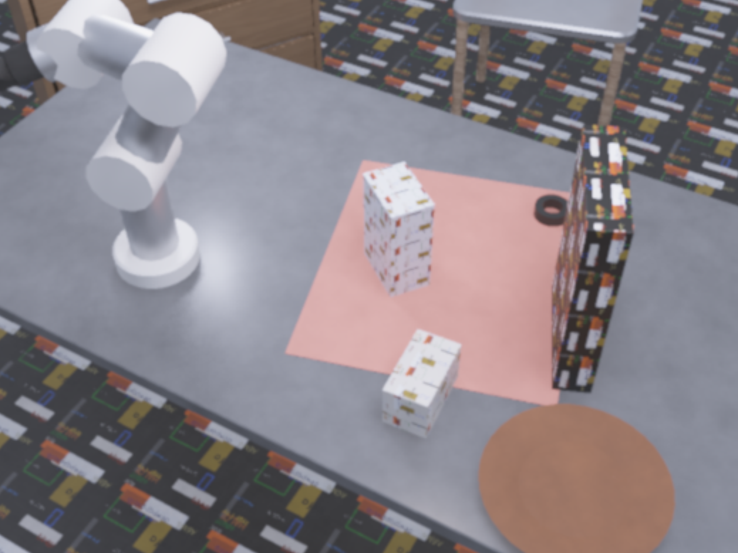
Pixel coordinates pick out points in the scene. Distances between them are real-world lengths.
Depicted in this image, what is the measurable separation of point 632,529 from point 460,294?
42.5 centimetres

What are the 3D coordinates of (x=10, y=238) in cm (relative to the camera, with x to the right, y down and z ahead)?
(-56.4, -6.0, 151.2)

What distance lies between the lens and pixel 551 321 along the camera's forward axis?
1.38 m

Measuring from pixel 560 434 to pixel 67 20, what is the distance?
85.3 centimetres

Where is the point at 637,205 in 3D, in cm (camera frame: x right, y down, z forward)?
(43.0, -11.4, 155.3)

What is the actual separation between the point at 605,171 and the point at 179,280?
0.64 meters

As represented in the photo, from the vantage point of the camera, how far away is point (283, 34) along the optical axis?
2283 millimetres

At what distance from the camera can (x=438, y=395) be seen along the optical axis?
123.4cm

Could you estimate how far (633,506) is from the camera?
117.2 cm

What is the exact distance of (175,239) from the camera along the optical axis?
143.1 centimetres

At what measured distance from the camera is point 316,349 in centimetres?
135.1

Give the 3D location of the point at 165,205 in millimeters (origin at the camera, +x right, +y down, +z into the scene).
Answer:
(-290, -101, 1375)

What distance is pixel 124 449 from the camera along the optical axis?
202.3cm

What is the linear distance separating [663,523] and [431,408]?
0.31 metres

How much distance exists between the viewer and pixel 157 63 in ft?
3.72

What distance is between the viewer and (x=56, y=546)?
1.87 m

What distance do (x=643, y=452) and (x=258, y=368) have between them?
0.52m

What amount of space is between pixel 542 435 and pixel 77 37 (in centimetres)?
80.7
